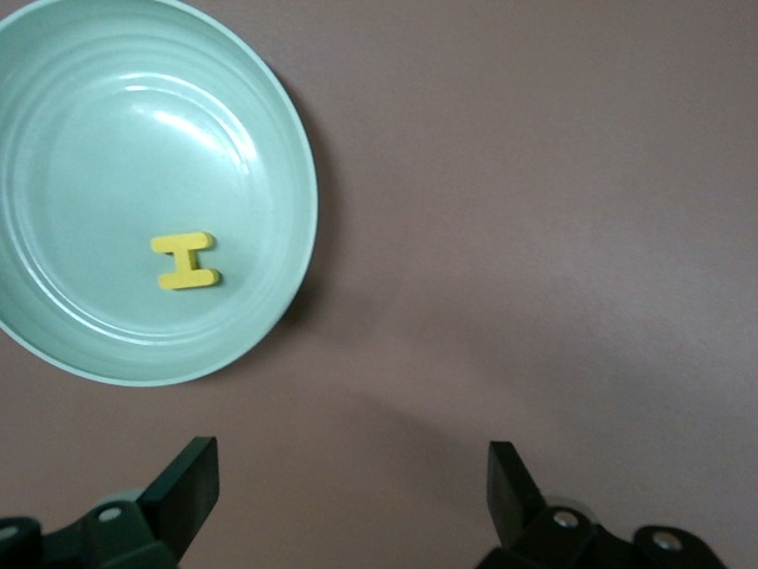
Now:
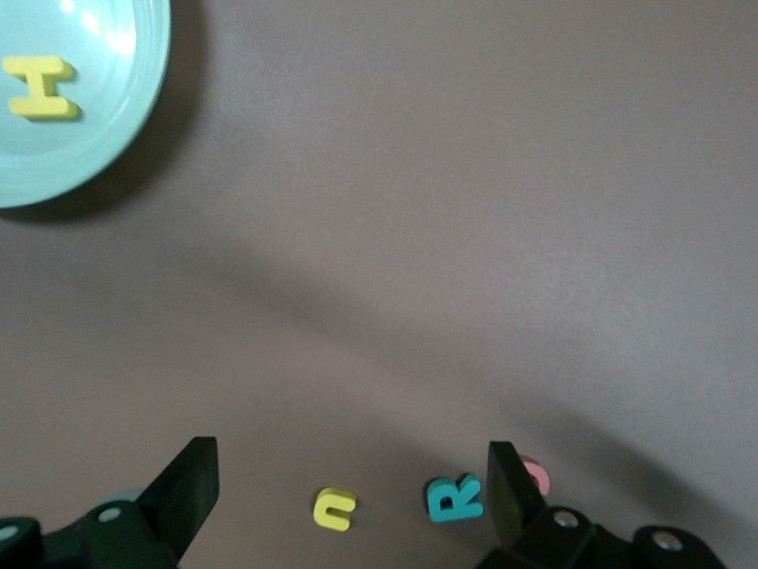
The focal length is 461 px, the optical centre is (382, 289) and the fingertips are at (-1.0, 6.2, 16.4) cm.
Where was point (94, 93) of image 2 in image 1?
[233, 257]
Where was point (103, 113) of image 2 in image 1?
[245, 275]
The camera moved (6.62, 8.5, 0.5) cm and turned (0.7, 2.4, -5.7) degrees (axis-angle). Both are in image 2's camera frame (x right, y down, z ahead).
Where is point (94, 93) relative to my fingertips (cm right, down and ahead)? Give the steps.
Same point in image 1: (233, 257)
Lens distortion: small
Corrected for the turn = (233, 257) rotated by (-0.7, -2.4, 5.7) degrees = (215, 246)
Disparity in y = 246 - 93 = 153 px
Pixels from centre = 246 - 289 = -43 px
Depth = (focal length * move down - pixels from centre * move ahead) / disparity = (461 * 8.5 - (-43) * 0.5) / 153 = (3918.5 - (-21.5)) / 153 = 3940 / 153 = 25.8 cm
Right of the camera: about -16.4 cm
Down from the camera: about -11.1 cm
Offset = (right, down, depth) - fingertips = (-16.4, -11.1, 25.8) - (-1.0, 6.2, 16.4) = (-15.4, -17.3, 9.4) cm
If I closed now, would that point be between the fingertips? no
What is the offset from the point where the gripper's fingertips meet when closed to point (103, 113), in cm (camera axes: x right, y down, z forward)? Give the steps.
Same point in image 1: (245, 275)
Lens distortion: small
Corrected for the turn = (245, 275) rotated by (-0.7, -2.4, 5.7) degrees = (226, 266)
Disparity in y = 266 - 113 = 153 px
Pixels from centre = 266 - 289 = -23 px
Depth = (focal length * move down - pixels from centre * move ahead) / disparity = (461 * 8.5 - (-23) * 0.5) / 153 = (3918.5 - (-11.5)) / 153 = 3930 / 153 = 25.7 cm
Right of the camera: about -15.8 cm
Down from the camera: about -10.0 cm
Offset = (right, down, depth) - fingertips = (-15.8, -10.0, 25.7) - (-1.0, 6.2, 16.4) = (-14.8, -16.2, 9.3) cm
If I closed now, would that point be between the fingertips? no
